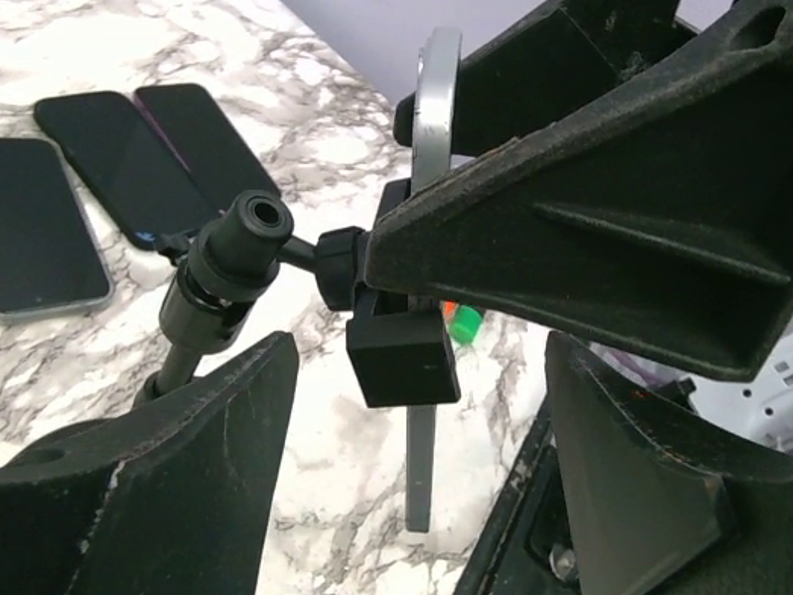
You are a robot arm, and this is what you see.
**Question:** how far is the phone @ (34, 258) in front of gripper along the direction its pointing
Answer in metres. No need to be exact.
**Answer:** Still 0.17 m.

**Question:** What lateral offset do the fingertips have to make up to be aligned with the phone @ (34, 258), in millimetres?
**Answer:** Roughly 259 mm to the left for the phone @ (34, 258).

